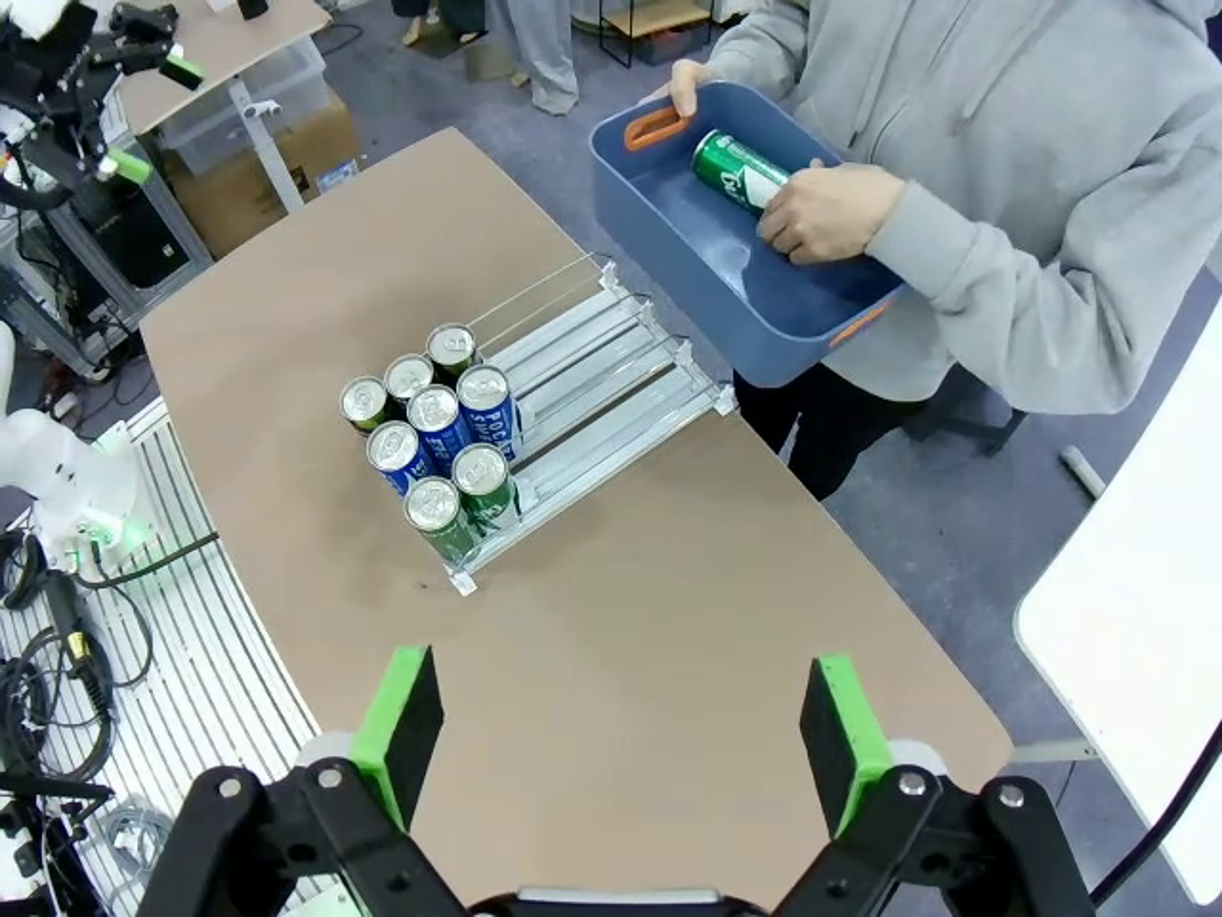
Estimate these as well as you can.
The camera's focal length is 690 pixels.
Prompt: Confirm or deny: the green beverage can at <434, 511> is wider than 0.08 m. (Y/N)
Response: N.

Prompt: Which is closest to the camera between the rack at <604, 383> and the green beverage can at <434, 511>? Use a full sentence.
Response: In the depth comparison of the rack at <604, 383> and the green beverage can at <434, 511>, the closer one is the green beverage can.

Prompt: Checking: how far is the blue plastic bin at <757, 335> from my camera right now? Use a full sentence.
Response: Relative to the camera, the blue plastic bin at <757, 335> sits at a depth of 0.543 m.

